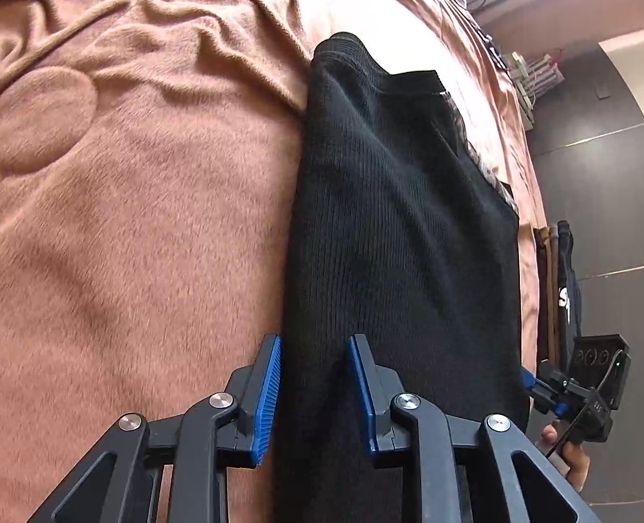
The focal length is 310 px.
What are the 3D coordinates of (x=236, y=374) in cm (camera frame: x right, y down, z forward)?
(-2.8, 3.7, 9.1)

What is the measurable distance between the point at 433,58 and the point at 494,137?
17.6cm

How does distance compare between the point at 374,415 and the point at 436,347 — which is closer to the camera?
the point at 374,415

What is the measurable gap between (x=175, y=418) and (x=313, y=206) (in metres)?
0.095

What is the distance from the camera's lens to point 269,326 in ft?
0.394

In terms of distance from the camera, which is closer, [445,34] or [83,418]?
[83,418]

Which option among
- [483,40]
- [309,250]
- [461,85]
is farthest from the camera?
[483,40]

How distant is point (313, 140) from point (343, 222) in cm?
4.3

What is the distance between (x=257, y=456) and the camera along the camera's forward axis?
0.209 ft

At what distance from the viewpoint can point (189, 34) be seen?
10.5 cm

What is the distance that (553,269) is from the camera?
1.410ft

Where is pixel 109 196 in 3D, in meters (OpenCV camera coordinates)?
(-0.071, -0.022, 0.084)

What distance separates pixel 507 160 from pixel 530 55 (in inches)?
56.02

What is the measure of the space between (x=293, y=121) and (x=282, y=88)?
0.063ft

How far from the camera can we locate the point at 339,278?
0.407ft

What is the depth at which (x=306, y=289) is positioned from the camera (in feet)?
0.386

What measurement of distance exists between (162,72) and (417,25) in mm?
424

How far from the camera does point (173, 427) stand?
0.067m

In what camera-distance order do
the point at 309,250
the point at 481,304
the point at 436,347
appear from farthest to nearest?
1. the point at 481,304
2. the point at 436,347
3. the point at 309,250

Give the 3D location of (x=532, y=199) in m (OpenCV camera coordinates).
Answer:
(0.454, -0.133, 0.537)

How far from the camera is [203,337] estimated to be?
101 millimetres

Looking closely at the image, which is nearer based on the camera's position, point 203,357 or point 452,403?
point 203,357

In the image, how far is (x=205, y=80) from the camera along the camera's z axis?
0.112 meters
